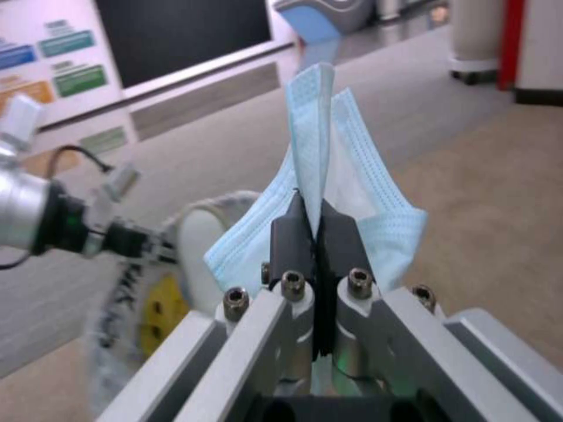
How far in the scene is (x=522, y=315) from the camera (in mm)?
489

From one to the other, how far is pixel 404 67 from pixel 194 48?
3.49 m

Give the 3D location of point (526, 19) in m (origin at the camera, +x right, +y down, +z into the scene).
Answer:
(0.950, -0.550, 1.097)

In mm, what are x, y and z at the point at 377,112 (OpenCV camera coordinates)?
(527, -395, 1568)

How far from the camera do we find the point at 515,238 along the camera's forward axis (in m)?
0.63

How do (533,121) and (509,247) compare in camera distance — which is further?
(533,121)

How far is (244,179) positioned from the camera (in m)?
1.33

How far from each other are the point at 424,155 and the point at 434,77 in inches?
42.56

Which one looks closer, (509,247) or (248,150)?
(509,247)

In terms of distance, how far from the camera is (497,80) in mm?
1484

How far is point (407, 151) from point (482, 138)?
25.8 cm

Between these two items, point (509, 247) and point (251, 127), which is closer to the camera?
point (509, 247)

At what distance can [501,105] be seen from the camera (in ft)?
4.00

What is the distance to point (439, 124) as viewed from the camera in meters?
1.24

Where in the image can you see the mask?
(352,193)

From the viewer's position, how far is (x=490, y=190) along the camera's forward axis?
78.3cm

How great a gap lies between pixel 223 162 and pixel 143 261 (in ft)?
4.04

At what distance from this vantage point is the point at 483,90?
142.0cm
